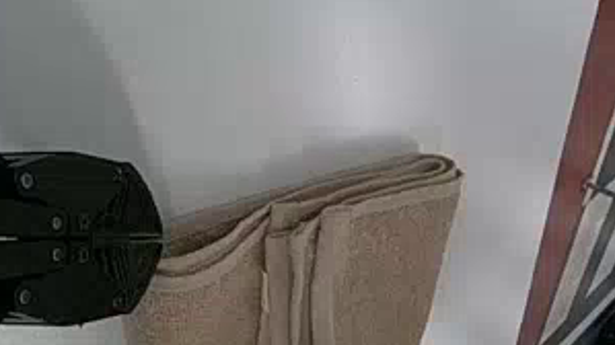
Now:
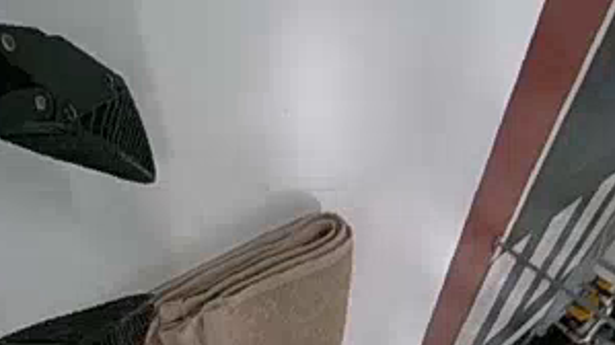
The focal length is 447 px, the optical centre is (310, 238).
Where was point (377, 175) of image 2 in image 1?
[458, 98]
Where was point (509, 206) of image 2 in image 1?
[595, 141]
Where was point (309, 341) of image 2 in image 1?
[410, 301]
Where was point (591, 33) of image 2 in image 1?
out of view
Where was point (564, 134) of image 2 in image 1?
out of view
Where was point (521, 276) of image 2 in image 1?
out of view
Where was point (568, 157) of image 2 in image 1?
out of view
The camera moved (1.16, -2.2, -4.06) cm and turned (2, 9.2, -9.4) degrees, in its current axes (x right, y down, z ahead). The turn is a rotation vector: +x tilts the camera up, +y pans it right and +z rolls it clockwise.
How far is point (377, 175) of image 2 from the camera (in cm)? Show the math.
Same point in image 1: (458, 98)
Lens distortion: small
Corrected for the turn = (458, 98) rotated by (-2, -9.2, 9.4) degrees = (399, 139)
Disparity in y = 139 - 175 = -36 px
Pixels from centre = 139 - 238 = -99 px
Depth = (focal length × move down - pixels from centre × move ahead) / disparity = (447 × (-2.2) - (-99) × (-4.06)) / (-36) = (-983.4 - 401.94) / (-36) = -1385.34 / (-36) = 38.5 cm
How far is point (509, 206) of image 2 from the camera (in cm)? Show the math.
Same point in image 1: (595, 141)
Lens distortion: small
Corrected for the turn = (595, 141) rotated by (-2, -9.2, 9.4) degrees = (511, 203)
Disparity in y = 203 - 206 = -3 px, too small to triangulate
Estimated depth ≈ 319.1 cm
